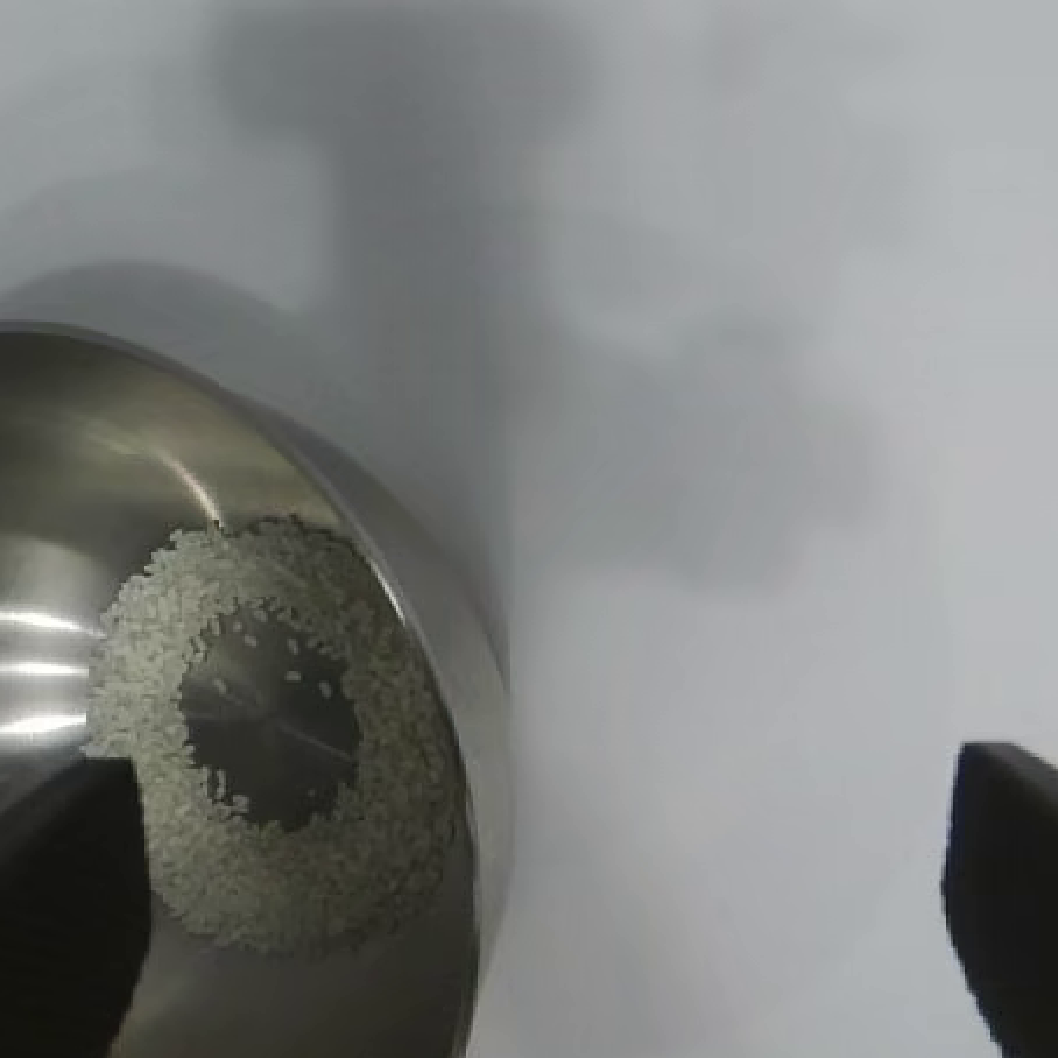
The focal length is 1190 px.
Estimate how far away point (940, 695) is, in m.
0.286
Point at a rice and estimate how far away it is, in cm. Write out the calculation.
Position in the image: (245, 884)
Endpoints: (171, 537), (367, 936)
Size in the image = sqrt((367 - 171)^2 + (936 - 537)^2) = 445 px
Physical size ≈ 12.3 cm
Distance = focal length * physical size / size in the image = 1190 * 12.3 / 445 = 32.9 cm
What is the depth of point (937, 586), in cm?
28.5
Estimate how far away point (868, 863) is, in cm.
29.2
